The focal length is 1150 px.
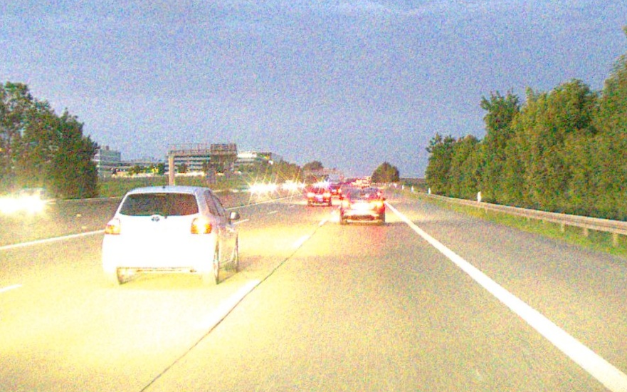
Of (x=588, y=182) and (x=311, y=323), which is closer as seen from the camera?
(x=311, y=323)

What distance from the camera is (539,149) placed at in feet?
187

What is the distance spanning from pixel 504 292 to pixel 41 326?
7.06 metres

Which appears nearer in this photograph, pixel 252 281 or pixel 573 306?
pixel 573 306

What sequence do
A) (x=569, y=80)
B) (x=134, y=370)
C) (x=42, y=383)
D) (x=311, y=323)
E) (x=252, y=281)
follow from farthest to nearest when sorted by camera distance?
(x=569, y=80) > (x=252, y=281) > (x=311, y=323) > (x=134, y=370) > (x=42, y=383)

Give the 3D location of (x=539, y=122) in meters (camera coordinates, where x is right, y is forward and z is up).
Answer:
(11.09, 55.70, 3.45)

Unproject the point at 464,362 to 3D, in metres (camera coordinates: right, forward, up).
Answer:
(1.36, 10.30, -1.43)

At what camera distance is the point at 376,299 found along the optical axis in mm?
16221

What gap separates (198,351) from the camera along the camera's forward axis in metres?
11.0

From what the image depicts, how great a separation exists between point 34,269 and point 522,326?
1203cm

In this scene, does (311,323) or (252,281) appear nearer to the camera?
(311,323)

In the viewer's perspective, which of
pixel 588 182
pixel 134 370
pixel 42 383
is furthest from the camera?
pixel 588 182

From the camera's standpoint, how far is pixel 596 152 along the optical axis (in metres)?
46.8

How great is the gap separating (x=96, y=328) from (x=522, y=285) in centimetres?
787

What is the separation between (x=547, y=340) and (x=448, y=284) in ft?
23.5

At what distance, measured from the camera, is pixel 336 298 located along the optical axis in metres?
16.3

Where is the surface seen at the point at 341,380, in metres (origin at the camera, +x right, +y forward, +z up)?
(0.23, 9.31, -1.42)

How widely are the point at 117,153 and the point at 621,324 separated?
24.4 ft

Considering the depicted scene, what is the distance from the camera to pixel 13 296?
663 inches

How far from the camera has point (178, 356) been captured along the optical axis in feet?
34.8

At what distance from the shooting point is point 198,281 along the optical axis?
1657 cm

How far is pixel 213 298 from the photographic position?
16192 millimetres

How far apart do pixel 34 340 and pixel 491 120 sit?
223ft
